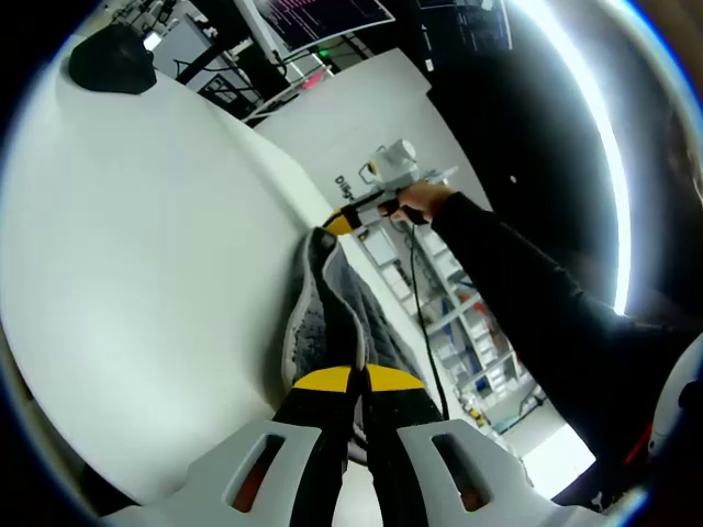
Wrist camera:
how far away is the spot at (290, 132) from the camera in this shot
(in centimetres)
236.2
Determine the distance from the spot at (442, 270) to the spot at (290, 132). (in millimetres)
2378
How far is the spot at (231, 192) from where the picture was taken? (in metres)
0.177
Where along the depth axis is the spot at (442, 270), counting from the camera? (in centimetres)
248.4
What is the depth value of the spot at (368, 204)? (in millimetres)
362
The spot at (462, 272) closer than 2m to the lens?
no
